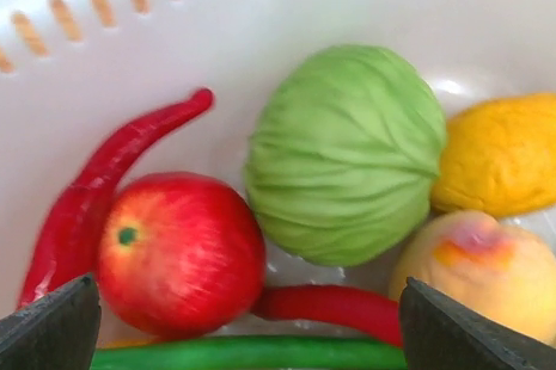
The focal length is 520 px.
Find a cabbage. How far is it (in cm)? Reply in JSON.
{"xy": [346, 153], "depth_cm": 19.7}
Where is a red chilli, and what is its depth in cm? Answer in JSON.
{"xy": [97, 189], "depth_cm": 20.5}
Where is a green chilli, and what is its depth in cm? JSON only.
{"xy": [252, 355], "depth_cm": 22.5}
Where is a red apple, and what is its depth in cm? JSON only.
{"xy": [181, 251], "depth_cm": 20.7}
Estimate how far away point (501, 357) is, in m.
0.09
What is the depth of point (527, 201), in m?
0.25
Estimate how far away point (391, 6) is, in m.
0.22
